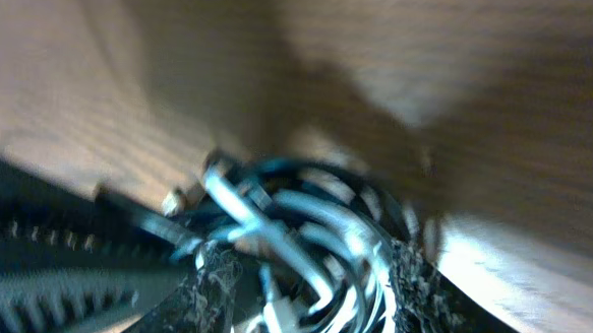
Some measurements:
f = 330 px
does the surface at <532, 315> sit further than 50 mm away from the lens
Yes.
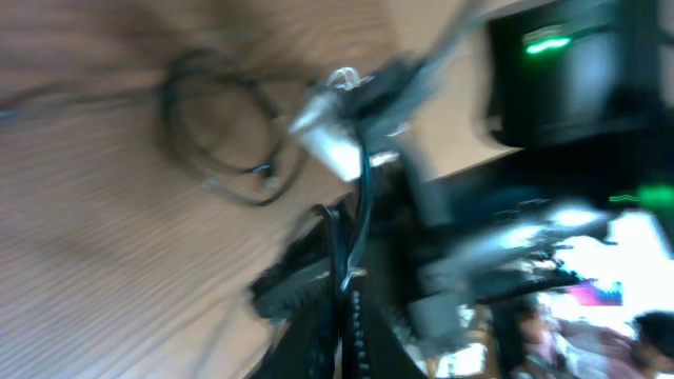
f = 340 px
does the surface at <269, 201> sit further than 700 mm away from the lens
No.
